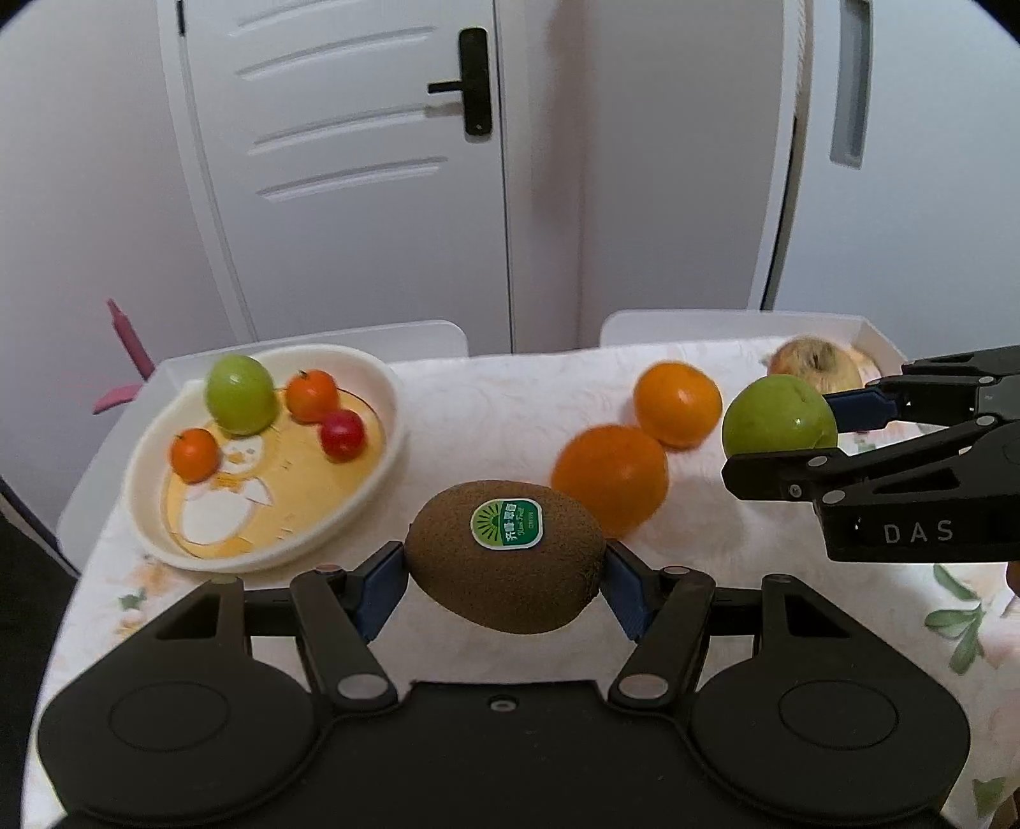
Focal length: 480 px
> Would you mind estimating how wide the kiwi at [536, 588] is? Tell me briefly.
Roughly 5.9cm.
> From where the camera stands, is the small red fruit at [342, 433] or the green apple at [777, 416] closer? Tell me briefly.
The green apple is closest.
> Quick one: depth of the kiwi at [536, 588]? Tell me briefly.
Approximately 12.6cm.
> gripper aperture needed for the small red fruit at [342, 433]? Tell me briefly.
Looks like 2.9cm.
